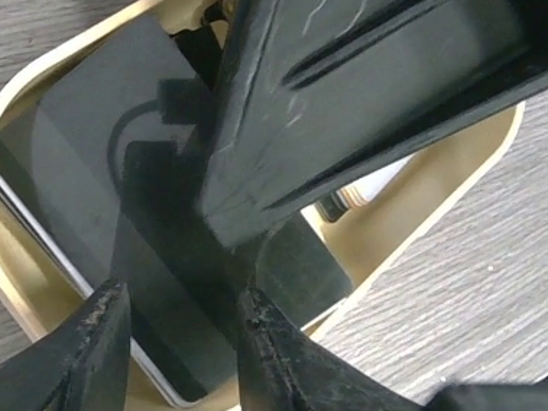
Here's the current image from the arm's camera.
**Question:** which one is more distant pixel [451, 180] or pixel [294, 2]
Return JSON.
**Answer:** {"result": "pixel [451, 180]"}

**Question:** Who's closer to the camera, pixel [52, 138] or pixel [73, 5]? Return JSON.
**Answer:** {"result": "pixel [52, 138]"}

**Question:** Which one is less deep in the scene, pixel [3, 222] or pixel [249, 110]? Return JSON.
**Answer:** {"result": "pixel [249, 110]"}

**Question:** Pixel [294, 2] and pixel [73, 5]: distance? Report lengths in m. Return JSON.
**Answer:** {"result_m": 0.093}

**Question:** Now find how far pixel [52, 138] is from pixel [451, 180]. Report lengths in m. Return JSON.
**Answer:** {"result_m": 0.125}

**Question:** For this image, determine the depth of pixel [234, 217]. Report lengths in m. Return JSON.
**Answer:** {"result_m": 0.131}

